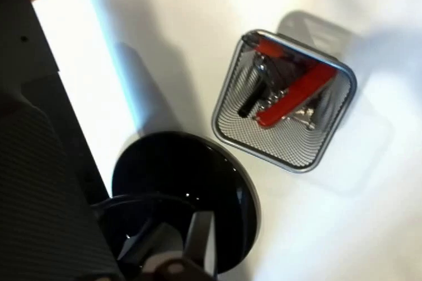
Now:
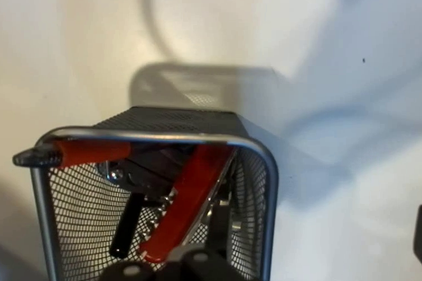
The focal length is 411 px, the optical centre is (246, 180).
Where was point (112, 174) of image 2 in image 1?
[261, 66]
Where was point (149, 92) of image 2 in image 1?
[290, 28]
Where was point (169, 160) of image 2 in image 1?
[291, 72]
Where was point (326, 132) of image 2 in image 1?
[387, 93]
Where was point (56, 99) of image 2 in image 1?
[234, 12]
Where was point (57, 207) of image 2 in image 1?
[234, 71]
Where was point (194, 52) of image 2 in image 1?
[328, 13]
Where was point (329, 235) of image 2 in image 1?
[362, 162]
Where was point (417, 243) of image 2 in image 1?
moved
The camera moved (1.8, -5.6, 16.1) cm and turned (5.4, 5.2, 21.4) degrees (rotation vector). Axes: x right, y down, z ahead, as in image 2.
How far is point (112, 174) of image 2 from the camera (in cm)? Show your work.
Match in image 1: (261, 66)
Lens distortion: small
With the camera's turn undone = (261, 66) rotated by (-5.4, -5.2, -21.4) degrees = (190, 115)
Disparity in x = 190 - 112 = 78 px
Pixels from centre = 190 - 246 = -56 px
Depth = (focal length * move right - pixels from centre * move ahead) / disparity = (411 * 1.8 - (-56) * 16.1) / 78 = (739.8 - (-901.6)) / 78 = 1641.4 / 78 = 21.0 cm
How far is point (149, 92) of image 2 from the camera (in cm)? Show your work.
Match in image 1: (290, 28)
Lens distortion: small
With the camera's turn undone = (290, 28) rotated by (-5.4, -5.2, -21.4) degrees = (203, 71)
Disparity in x = 203 - 149 = 54 px
Pixels from centre = 203 - 246 = -43 px
Depth = (focal length * move right - pixels from centre * move ahead) / disparity = (411 * 1.8 - (-43) * 16.1) / 54 = (739.8 - (-692.3)) / 54 = 1432.1 / 54 = 26.5 cm
